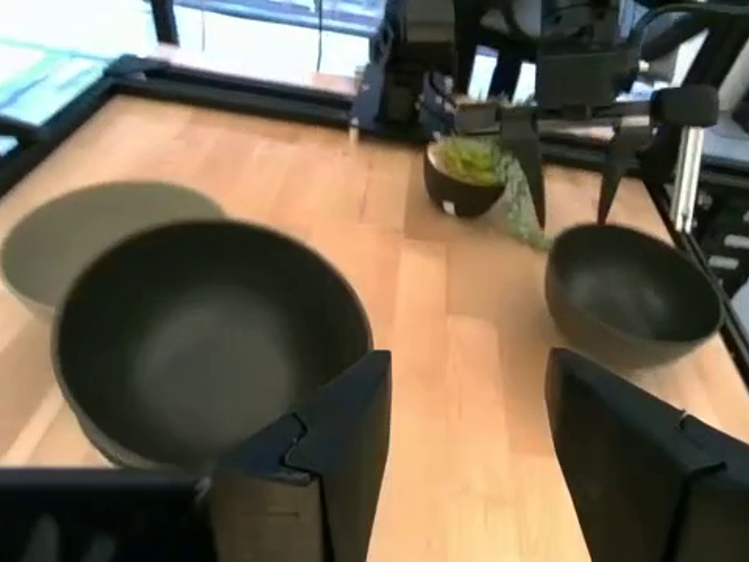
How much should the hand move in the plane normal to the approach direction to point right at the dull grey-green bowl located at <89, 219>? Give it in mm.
You'd move 276 millimeters to the left and 31 millimeters down.
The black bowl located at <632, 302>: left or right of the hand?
That's right.
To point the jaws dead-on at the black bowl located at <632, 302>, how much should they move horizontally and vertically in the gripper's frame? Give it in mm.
The in-plane displacement from the gripper axis to the black bowl located at <632, 302> amounts to 192 millimeters to the right and 125 millimeters down.
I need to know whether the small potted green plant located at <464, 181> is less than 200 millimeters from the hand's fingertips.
no
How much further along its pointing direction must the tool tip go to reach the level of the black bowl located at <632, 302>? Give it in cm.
I'd say 35.5 centimeters.
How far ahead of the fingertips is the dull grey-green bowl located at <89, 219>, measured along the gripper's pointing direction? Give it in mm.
About 296 millimeters, forward only.
